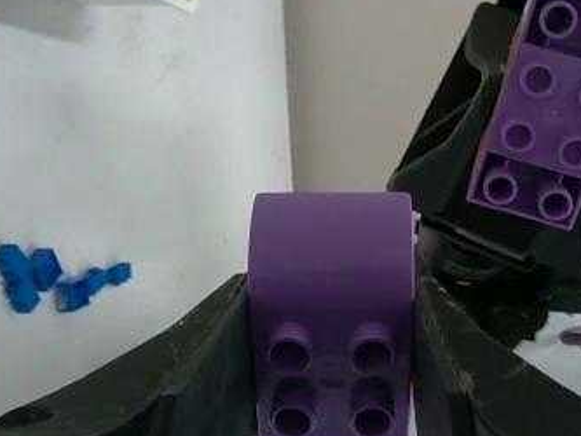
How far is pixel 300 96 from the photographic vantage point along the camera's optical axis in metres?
0.83

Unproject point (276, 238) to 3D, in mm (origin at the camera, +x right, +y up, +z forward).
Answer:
(-2, -4, 133)

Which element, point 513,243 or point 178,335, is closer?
point 178,335

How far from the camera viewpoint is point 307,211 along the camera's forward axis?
5.37 inches

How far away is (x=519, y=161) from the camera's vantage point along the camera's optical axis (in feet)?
0.64

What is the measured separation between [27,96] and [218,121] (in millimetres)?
248

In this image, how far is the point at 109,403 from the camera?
0.08 meters

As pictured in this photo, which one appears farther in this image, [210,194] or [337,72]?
[337,72]

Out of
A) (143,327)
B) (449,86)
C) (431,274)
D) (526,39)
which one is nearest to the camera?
(526,39)

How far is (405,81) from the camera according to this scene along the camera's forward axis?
2.597ft

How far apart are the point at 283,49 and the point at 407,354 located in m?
0.68

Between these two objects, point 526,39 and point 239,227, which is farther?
point 239,227

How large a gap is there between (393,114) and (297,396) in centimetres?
69.3

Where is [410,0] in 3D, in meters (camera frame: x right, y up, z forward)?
(0.140, 0.252, 0.778)

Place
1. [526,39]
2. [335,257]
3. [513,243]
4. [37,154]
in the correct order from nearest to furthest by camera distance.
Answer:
[335,257] → [526,39] → [513,243] → [37,154]

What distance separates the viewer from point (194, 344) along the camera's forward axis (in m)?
0.10

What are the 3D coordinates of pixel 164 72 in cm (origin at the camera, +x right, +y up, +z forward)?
(-8.7, 10.2, 48.9)

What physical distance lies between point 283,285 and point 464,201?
0.14m

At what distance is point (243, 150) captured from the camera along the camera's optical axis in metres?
0.64

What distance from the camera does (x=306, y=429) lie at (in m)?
0.14

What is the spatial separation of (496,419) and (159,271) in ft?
1.38

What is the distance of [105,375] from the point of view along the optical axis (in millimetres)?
92

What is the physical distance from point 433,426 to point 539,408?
0.095 feet
